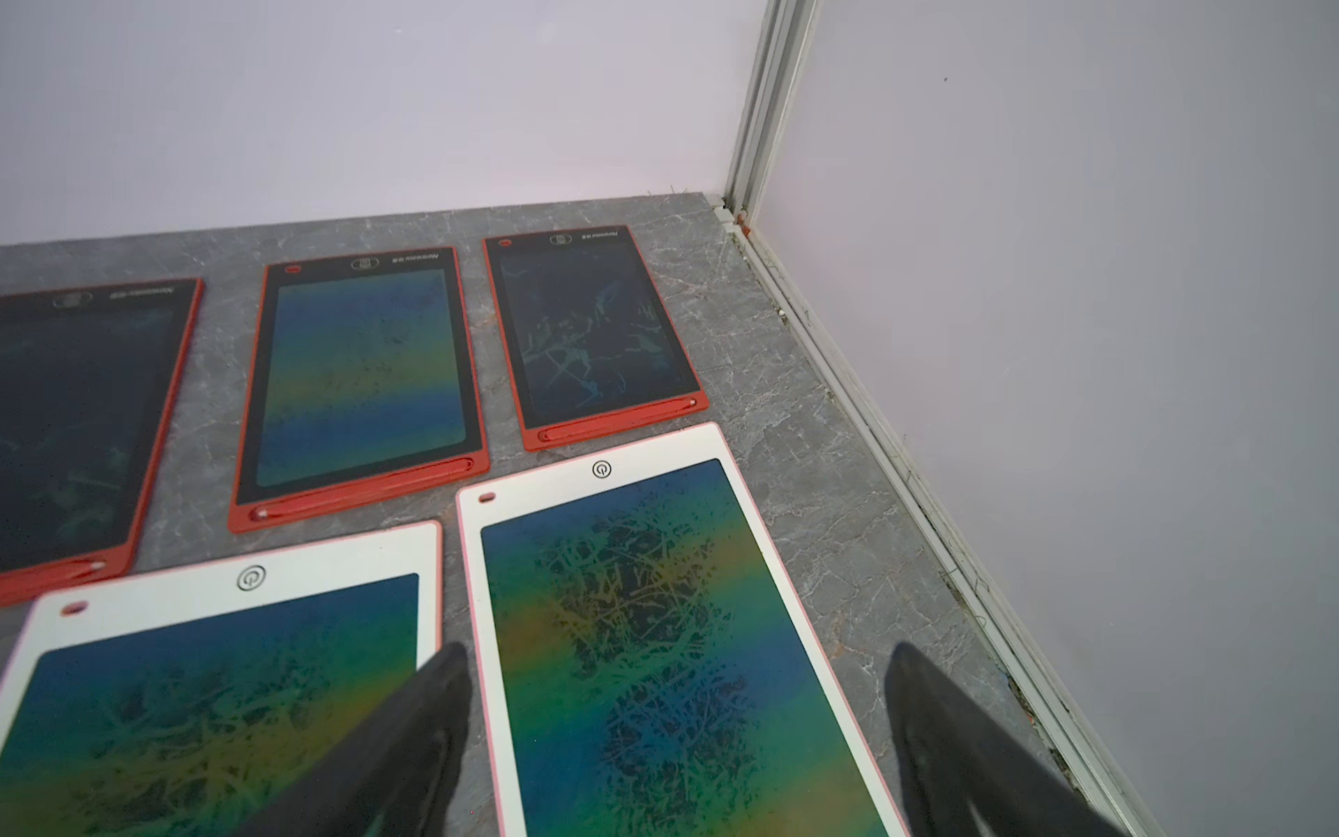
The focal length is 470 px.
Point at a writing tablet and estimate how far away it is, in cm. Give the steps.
Location: (597, 358)
Opposite edges: (505, 345), (667, 313)
Size in the image = √((667 − 505)² + (345 − 313)²) = 165 px
Real size ≈ 14.6 cm
Distance = focal length × real size / size in the image = 470 × 14.6 / 165 = 41.6 cm
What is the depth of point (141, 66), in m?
0.32
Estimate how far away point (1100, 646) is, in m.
0.31
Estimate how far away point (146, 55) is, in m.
0.32
